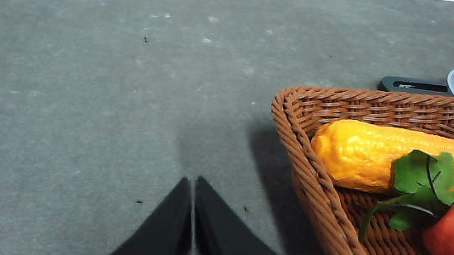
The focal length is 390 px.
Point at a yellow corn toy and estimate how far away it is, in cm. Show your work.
Pixel: (358, 151)
Opposite edges: (380, 192), (391, 127)
Size in pixels = sqrt((391 - 380)**2 + (192 - 127)**2) = 66 px
Physical size ~ 4.6 cm
Distance from the camera = focal length * physical size / size in pixels = 390 * 4.6 / 66 = 27.2 cm
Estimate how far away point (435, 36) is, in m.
0.627
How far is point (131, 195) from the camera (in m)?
0.270
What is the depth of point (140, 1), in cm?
58.2
